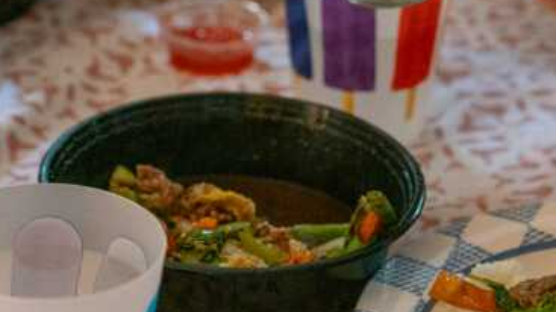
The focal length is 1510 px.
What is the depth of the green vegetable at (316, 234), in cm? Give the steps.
Edges: (290, 232), (349, 229)
Real size ≈ 3.6 cm
Size in the image = √((349 − 290)² + (232 − 229)²) = 59 px
Depth = focal length × real size ÷ size in the image = 1510 × 3.6 ÷ 59 = 92.1 cm
